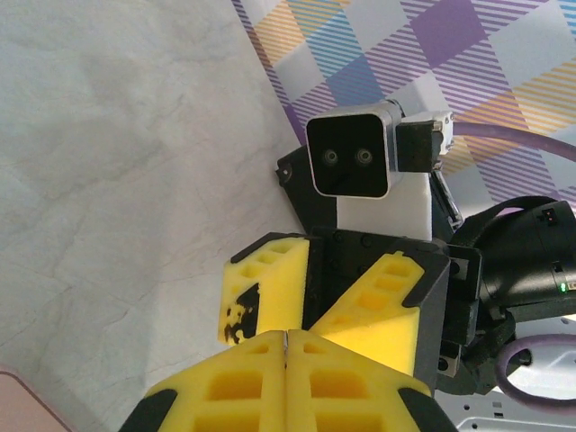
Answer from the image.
Question: I'd like to know the distance between the key @ 286,338 and pixel 365,295. Tell me briefly.
Answer: distance from the key @ 286,338 to pixel 365,295 is roughly 4.9 cm

Question: Give me the depth of the key @ 286,338. Tell me briefly.
Answer: The key @ 286,338 appears at a camera distance of 8.4 cm.

Question: depth of pixel 496,301
Answer in a sentence.
Answer: The estimated depth of pixel 496,301 from the camera is 20.8 cm.

Question: depth of pixel 365,295
Answer in a sentence.
Answer: From the look of it, pixel 365,295 is 12.4 cm from the camera.

Question: Of pixel 454,193 and pixel 341,319, which has the smaller depth? Answer in a sentence.
Answer: Checking pixel 454,193 against pixel 341,319, the one with less depth is pixel 341,319.

Question: Distance from pixel 252,281 to pixel 341,319? Answer in a sentence.
Answer: The actual distance between pixel 341,319 and pixel 252,281 is close to 4.3 cm.

Question: Estimate the camera's range to pixel 537,17. Tell me briefly.
Answer: The depth at pixel 537,17 is 50.4 cm.

